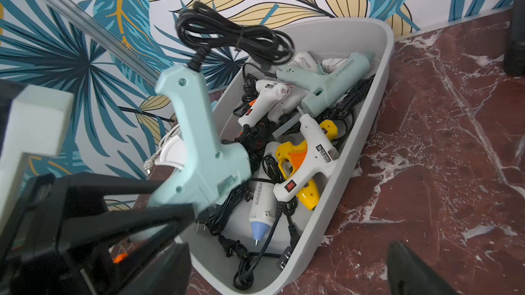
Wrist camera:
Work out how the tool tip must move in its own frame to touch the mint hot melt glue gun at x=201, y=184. 7.2 cm left / 4.1 cm down / 8.9 cm forward
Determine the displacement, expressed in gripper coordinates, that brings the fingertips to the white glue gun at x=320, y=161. 4.8 cm right / 11.1 cm down / 22.0 cm forward
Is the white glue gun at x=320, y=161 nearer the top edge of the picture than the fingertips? yes
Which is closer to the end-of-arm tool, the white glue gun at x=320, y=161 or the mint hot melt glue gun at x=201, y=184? mint hot melt glue gun
